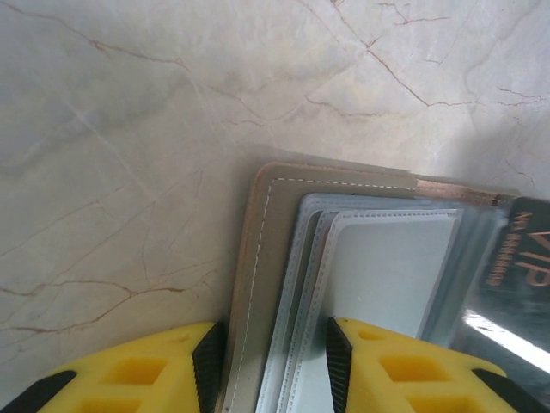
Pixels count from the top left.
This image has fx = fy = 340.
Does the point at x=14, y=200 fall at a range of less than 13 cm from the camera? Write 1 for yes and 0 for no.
1
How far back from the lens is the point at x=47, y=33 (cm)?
5.4 cm.
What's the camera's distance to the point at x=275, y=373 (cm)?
10.1 cm.
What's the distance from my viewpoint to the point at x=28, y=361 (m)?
0.069 m.
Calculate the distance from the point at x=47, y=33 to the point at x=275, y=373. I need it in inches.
3.9 in.
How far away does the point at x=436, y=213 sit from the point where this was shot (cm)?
11.3 cm.
